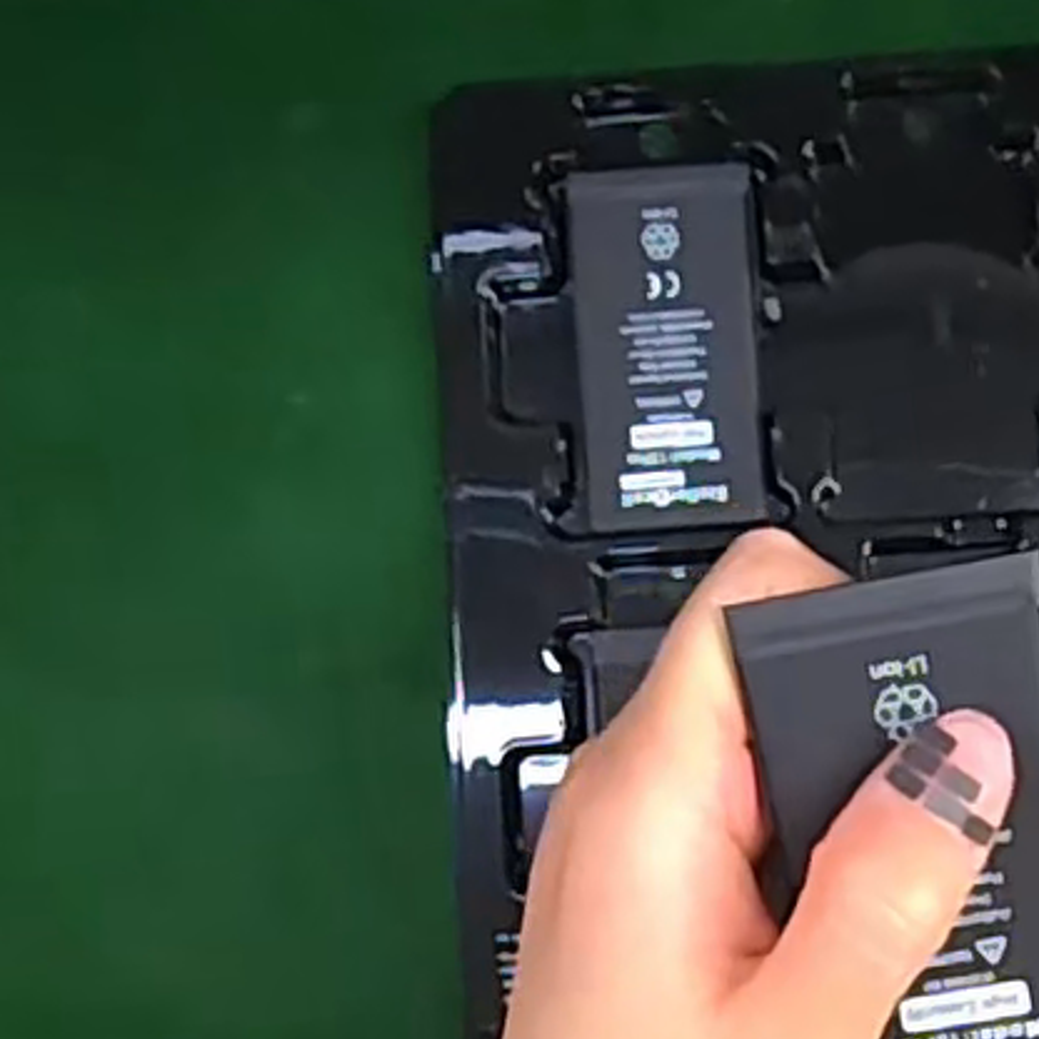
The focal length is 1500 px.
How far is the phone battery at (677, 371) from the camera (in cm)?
35.1
